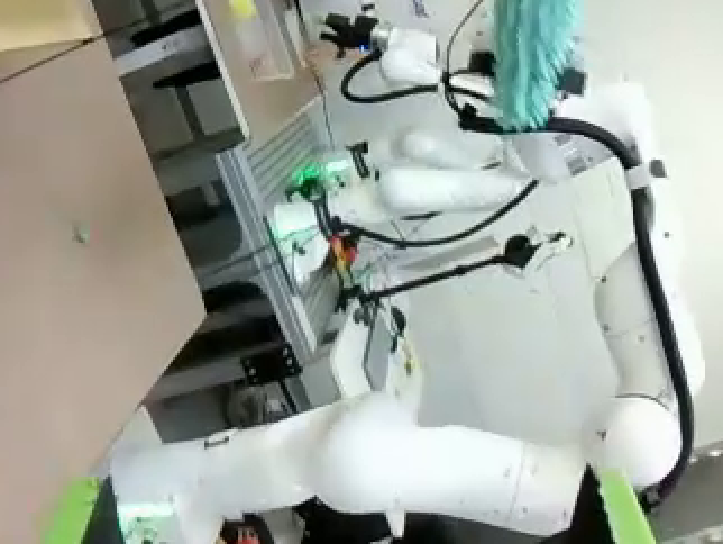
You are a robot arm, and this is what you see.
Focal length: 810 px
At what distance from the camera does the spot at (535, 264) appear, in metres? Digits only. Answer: 2.500
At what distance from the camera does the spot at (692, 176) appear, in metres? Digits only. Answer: 3.570
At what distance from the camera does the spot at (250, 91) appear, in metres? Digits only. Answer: 2.005
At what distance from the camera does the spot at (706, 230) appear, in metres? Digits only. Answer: 3.647
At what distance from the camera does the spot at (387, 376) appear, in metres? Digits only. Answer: 2.666
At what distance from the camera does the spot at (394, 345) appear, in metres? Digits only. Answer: 2.888
